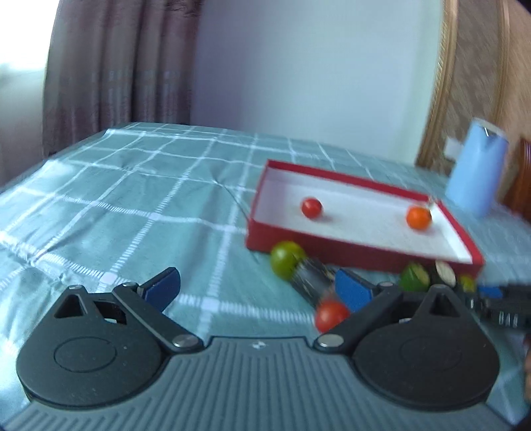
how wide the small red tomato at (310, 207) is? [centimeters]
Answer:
2.6 cm.
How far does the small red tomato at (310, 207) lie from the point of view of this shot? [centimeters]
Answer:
29.6 cm.
